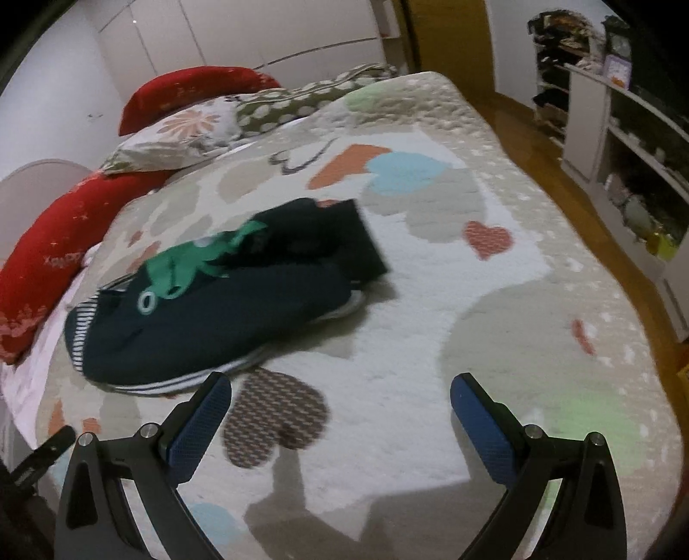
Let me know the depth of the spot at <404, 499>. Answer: 0.108 meters
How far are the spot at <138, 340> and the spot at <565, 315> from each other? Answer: 0.375 meters
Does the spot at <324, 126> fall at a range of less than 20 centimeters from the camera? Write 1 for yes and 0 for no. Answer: 0
